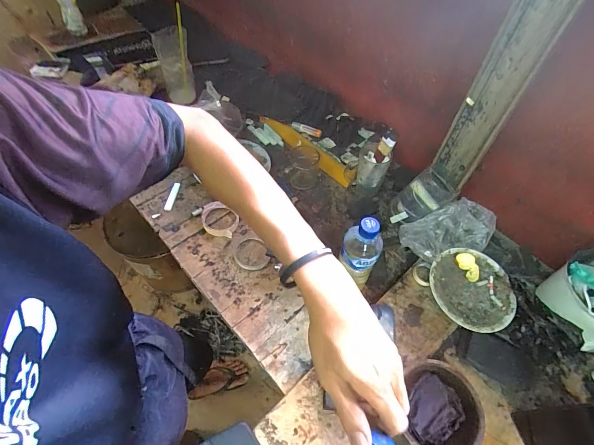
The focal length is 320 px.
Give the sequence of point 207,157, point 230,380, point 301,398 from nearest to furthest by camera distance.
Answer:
point 207,157, point 301,398, point 230,380

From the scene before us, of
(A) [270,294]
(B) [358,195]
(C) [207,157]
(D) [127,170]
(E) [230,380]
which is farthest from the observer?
(E) [230,380]

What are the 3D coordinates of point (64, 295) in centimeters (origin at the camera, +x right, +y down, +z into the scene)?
(-22.5, 7.0, 30.9)

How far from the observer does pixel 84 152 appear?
0.885 ft

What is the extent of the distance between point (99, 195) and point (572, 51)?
62.7 cm

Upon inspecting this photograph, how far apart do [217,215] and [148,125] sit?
0.453m

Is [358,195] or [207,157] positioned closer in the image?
[207,157]

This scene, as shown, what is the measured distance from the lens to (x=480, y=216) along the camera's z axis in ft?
2.320

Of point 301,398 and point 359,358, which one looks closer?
point 359,358

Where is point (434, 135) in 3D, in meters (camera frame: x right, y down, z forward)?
(0.397, -0.252, 0.925)

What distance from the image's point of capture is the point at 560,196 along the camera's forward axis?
0.644 metres

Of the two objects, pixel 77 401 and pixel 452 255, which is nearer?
pixel 77 401

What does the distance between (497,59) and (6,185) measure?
0.647 m

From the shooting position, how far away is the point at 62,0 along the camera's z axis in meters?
1.005

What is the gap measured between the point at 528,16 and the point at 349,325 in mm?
511

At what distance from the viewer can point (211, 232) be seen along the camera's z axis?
729 mm

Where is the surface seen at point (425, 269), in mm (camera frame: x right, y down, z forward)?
(276, 101, 687)

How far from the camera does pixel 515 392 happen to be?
22.57 inches

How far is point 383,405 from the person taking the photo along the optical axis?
0.897 feet

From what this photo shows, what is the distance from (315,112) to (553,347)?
2.704 feet

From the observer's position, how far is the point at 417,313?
635mm

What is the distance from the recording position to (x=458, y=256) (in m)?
0.681

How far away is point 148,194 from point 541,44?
807 millimetres
